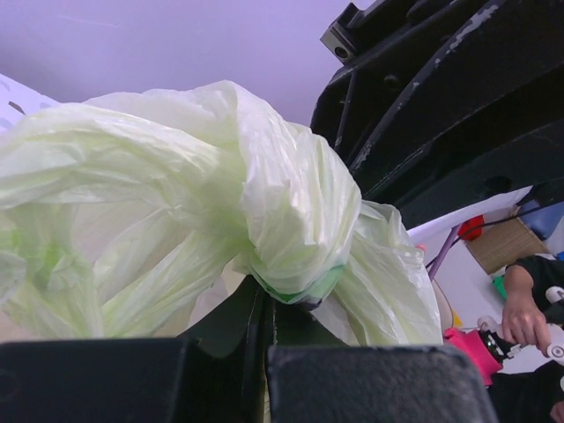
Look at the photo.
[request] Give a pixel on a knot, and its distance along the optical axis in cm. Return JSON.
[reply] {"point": [291, 220], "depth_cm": 8.9}
